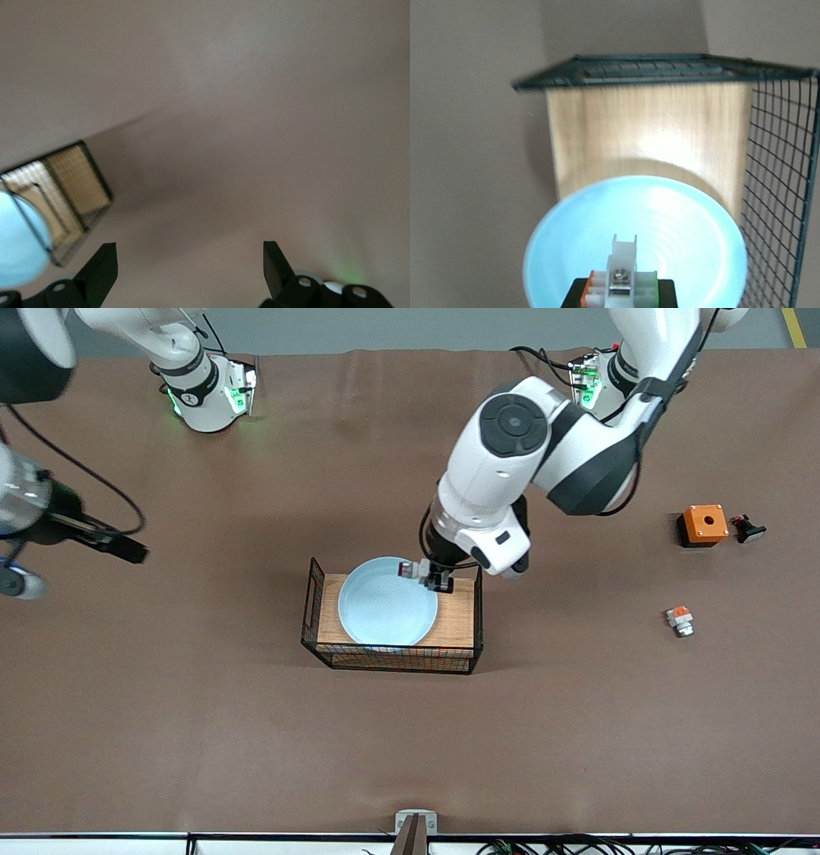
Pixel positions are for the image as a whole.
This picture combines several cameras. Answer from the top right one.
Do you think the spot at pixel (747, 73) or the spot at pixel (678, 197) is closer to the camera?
Going with the spot at pixel (747, 73).
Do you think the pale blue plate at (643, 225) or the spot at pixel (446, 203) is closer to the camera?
Going with the pale blue plate at (643, 225).
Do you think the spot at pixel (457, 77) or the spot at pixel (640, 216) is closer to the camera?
Going with the spot at pixel (640, 216).
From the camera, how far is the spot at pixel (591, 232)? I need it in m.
Looks like 0.293 meters.
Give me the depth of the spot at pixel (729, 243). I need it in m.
The camera is 0.286 meters from the spot at pixel (729, 243).
